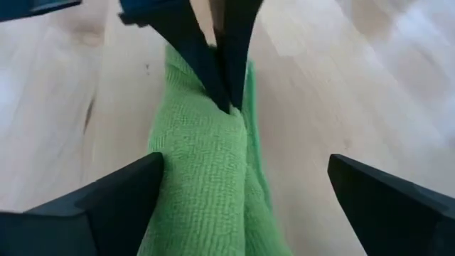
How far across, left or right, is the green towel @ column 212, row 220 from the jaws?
left by 0.7 in
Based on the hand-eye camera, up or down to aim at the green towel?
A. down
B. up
A
